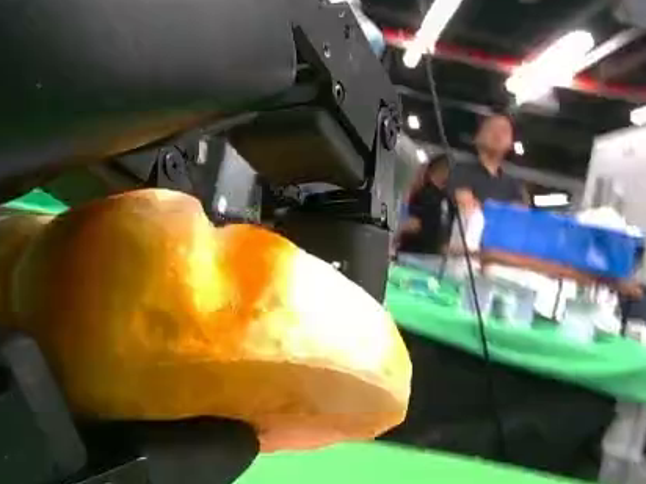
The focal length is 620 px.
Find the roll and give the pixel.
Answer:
(192, 317)

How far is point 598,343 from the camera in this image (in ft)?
2.922

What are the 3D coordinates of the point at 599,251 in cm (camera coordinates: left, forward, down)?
(-41.5, 93.5, 1.5)

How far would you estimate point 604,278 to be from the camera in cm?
94.7

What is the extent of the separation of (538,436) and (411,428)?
17.4 centimetres

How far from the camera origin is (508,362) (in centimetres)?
83.7

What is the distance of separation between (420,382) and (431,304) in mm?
113

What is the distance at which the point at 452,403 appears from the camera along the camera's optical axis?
0.846m

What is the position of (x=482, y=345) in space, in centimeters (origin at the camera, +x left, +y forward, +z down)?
(-21.5, 83.7, 14.1)

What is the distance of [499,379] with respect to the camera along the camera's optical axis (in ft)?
2.771

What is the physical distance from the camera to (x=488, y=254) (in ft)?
3.239

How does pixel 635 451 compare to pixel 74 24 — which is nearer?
pixel 74 24

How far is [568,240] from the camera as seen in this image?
0.933 meters

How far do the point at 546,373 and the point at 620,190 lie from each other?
0.803m

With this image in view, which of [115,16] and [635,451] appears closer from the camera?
[115,16]

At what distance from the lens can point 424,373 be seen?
84.9 centimetres

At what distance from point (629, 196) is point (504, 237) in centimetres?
63.0
